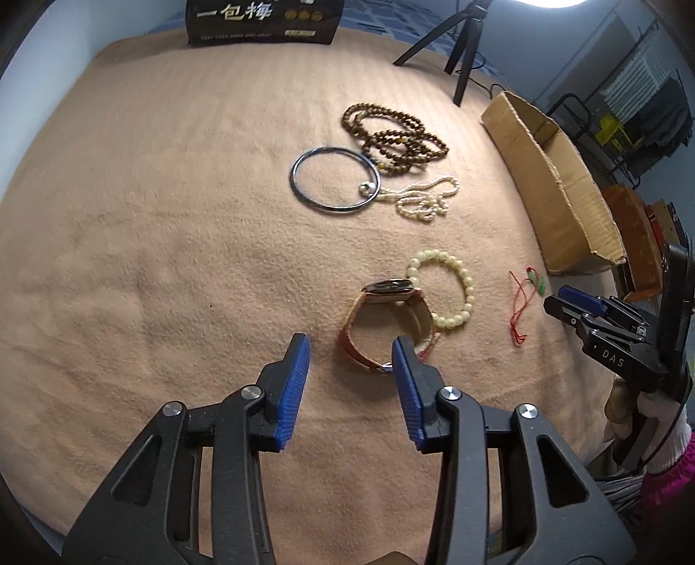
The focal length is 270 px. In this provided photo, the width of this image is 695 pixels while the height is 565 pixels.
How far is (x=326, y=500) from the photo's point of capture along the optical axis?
12.2 cm

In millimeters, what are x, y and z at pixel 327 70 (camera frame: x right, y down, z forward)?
(-27, -260, 269)

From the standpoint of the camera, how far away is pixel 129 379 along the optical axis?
116mm

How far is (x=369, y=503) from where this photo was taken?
12.5 centimetres

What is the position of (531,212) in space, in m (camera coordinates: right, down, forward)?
(0.210, -0.071, 0.250)

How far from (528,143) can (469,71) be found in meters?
0.169

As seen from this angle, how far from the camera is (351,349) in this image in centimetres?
15.0

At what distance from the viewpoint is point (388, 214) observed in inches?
7.95

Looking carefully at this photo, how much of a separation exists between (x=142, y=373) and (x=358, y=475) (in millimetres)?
148

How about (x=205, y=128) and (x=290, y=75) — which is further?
(x=290, y=75)

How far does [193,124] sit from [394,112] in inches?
8.11

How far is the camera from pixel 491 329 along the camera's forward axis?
0.190 meters

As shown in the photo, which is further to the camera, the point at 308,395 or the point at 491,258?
the point at 491,258

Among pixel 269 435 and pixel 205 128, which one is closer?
pixel 269 435

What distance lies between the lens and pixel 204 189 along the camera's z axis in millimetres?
171

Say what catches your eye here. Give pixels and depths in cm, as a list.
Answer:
- bench (152, 217): 15.4 cm
- watch (391, 324): 17.1 cm

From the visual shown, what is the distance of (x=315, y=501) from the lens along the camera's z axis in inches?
4.72

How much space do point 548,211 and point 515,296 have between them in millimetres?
107
